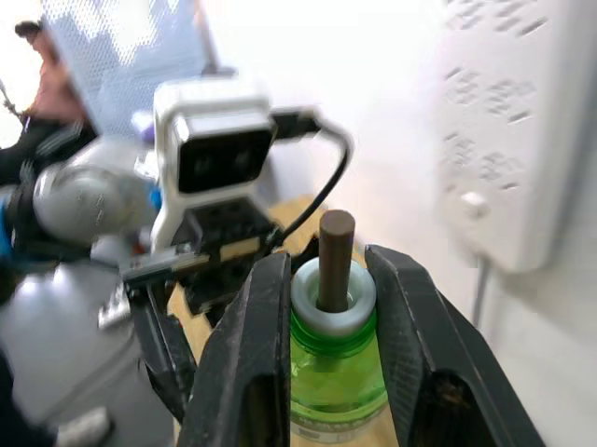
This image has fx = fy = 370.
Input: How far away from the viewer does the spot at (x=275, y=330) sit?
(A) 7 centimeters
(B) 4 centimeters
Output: A
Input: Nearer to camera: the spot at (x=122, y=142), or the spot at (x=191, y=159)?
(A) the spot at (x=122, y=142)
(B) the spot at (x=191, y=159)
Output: B
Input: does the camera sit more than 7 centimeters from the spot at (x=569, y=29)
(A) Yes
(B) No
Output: A
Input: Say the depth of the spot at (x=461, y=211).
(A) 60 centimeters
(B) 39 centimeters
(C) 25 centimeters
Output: C
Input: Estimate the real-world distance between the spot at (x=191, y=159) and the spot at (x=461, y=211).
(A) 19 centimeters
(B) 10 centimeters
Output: A
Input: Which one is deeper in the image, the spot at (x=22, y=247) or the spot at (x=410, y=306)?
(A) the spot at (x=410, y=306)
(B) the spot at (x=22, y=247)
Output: B
